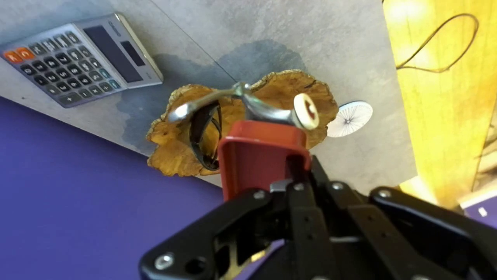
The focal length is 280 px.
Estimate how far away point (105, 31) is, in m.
0.293
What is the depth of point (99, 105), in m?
0.393
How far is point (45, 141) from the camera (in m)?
0.386
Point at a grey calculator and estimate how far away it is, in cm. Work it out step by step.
Pixel: (85, 60)
Opposite edges: (25, 77), (143, 46)
Size in the image = √((143 - 25)² + (77 - 46)²) = 122 px
Actual size ≈ 13.8 cm
Depth = focal length × actual size / size in the image = 280 × 13.8 / 122 = 31.7 cm
